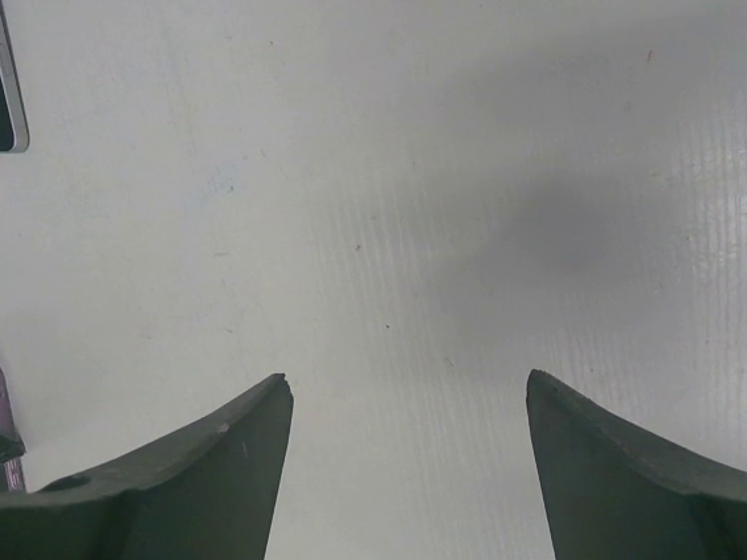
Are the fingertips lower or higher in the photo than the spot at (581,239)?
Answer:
lower
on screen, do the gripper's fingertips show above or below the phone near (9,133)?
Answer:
below
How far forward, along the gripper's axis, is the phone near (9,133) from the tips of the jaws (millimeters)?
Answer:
201
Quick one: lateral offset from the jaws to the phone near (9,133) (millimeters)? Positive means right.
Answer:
-240
